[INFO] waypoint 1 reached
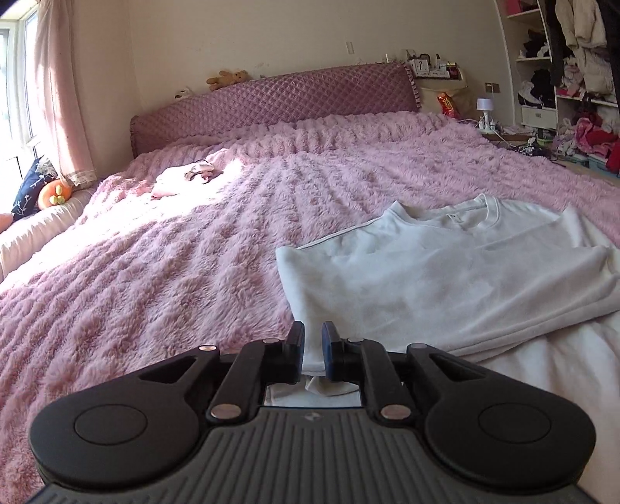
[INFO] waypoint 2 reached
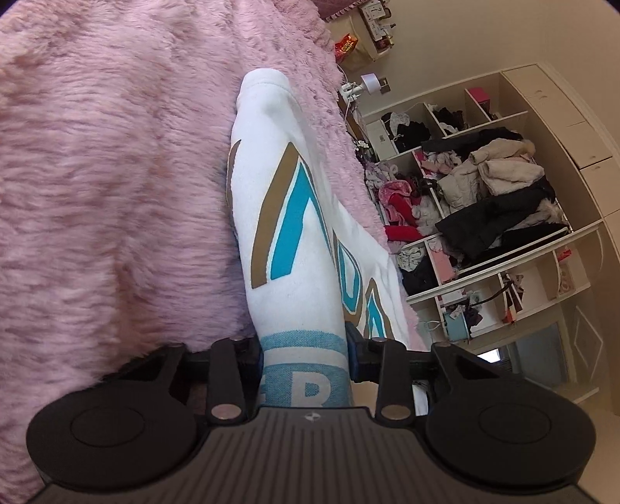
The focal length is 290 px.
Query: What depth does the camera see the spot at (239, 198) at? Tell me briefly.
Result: Maybe 0.11 metres.
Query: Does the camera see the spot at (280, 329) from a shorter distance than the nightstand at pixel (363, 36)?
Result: Yes.
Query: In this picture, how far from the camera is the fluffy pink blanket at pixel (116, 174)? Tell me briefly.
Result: 0.08 metres, roughly.
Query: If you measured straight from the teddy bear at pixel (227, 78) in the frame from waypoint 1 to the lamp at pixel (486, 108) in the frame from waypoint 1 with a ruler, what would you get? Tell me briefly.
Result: It's about 1.79 metres.
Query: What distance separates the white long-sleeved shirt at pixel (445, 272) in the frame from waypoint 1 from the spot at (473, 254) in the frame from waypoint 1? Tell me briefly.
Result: ~0.06 metres
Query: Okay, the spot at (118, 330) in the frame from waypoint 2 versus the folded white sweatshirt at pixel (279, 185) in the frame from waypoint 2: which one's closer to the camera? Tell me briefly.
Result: The spot at (118, 330) in the frame from waypoint 2 is in front.
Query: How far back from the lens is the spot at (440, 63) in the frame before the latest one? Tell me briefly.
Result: Somewhere near 1.71 metres.
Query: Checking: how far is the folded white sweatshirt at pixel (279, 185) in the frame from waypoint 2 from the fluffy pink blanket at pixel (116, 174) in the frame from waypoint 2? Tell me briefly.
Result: About 0.06 metres.
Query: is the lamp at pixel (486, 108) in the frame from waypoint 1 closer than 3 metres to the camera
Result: Yes.
